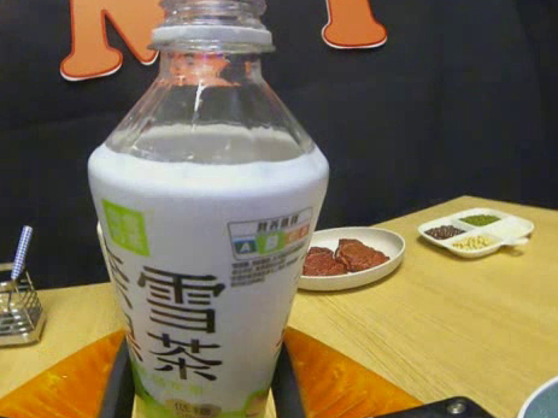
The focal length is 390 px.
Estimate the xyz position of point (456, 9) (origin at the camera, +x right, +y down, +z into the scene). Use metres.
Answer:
(0.462, -0.525, 0.775)

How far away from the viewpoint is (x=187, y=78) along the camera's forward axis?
3.20 inches

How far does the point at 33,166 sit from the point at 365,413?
64.9 cm

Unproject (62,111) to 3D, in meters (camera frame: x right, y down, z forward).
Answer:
(-0.349, -0.178, 0.553)

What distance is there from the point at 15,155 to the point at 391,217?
2.343 feet

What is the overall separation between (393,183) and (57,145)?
0.628 m

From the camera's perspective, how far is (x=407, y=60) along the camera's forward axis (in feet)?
2.436

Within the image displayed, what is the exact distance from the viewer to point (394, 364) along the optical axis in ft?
0.972

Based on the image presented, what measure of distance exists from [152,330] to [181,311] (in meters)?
0.015

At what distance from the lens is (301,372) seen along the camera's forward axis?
0.385 ft

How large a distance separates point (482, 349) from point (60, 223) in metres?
0.632

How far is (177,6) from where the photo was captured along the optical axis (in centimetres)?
7.7

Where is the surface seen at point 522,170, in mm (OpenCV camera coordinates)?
(660, -91, 909)

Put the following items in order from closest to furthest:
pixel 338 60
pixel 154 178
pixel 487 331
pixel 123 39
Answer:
pixel 154 178
pixel 487 331
pixel 123 39
pixel 338 60

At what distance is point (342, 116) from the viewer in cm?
70.8

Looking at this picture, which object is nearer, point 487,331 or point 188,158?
point 188,158

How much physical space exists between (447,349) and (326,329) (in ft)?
0.398

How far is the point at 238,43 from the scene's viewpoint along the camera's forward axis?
80 mm

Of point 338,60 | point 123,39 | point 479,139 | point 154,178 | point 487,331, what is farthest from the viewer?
point 479,139

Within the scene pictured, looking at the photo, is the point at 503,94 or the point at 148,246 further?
the point at 503,94

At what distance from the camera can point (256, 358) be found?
10.5 centimetres

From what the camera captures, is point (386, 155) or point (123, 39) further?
point (386, 155)

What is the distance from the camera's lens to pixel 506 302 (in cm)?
35.4
